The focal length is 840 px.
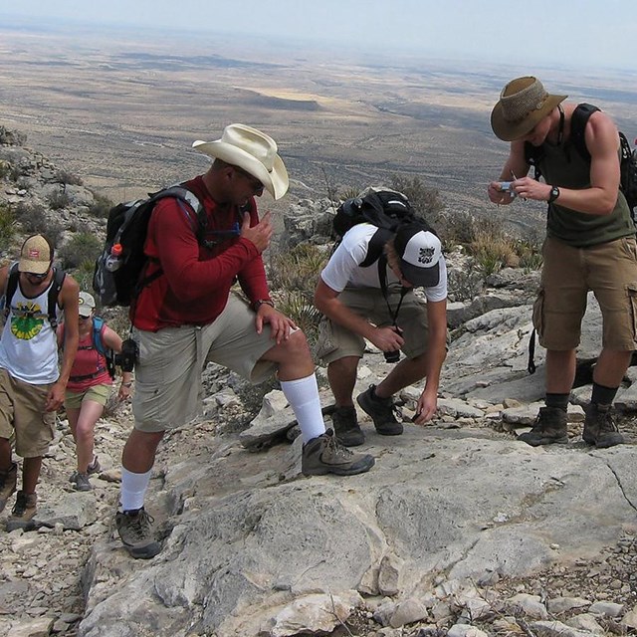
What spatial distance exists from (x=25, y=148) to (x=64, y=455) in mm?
17142

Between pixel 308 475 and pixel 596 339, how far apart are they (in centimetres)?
261

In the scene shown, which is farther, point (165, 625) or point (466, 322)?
point (466, 322)

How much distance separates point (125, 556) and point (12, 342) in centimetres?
142

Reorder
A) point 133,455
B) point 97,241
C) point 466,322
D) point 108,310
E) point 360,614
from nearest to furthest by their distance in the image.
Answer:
point 360,614, point 133,455, point 466,322, point 108,310, point 97,241

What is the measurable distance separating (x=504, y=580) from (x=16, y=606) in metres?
2.33

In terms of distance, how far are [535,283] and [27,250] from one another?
6.03 m

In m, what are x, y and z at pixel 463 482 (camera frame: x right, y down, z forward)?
(0.64, 0.72, 3.71)

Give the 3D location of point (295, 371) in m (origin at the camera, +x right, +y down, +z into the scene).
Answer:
(-0.11, 0.24, 3.82)

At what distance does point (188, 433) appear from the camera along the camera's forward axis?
258 inches

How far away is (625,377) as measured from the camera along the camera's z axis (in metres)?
5.10

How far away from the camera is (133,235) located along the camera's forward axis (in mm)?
3453

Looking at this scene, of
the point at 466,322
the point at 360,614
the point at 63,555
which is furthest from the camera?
the point at 466,322

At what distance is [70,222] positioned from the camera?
18094 millimetres

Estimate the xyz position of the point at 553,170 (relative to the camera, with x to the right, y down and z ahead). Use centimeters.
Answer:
(113, -71, 407)

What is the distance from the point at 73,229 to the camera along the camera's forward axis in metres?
17.6

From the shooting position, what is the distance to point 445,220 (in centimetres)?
1302

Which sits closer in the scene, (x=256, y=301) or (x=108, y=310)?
(x=256, y=301)

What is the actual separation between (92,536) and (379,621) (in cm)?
232

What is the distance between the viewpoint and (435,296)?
4.00 metres

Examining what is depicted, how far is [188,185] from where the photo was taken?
3.53 meters

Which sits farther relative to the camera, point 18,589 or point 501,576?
point 18,589

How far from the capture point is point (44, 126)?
6047 cm
